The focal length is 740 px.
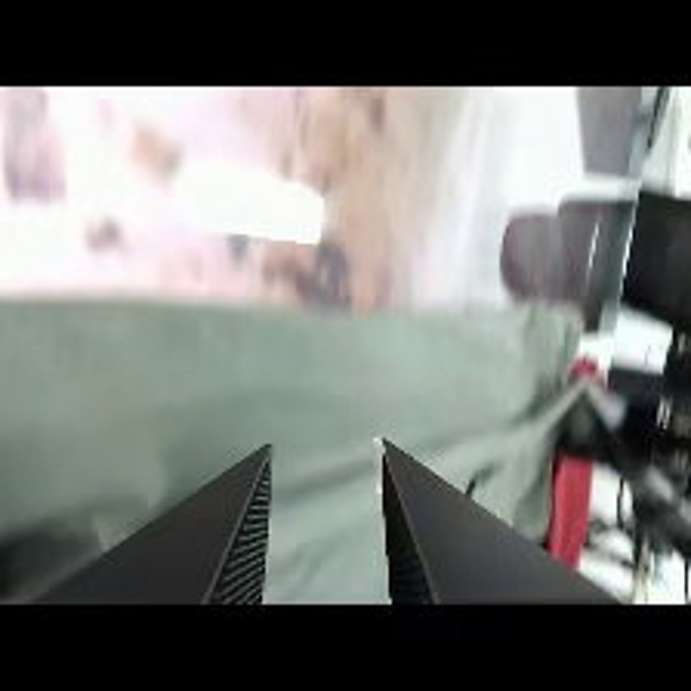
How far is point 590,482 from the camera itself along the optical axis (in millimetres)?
898

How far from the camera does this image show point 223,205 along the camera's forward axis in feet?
0.924

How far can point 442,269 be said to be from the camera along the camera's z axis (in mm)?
466

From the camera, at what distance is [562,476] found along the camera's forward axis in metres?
0.817
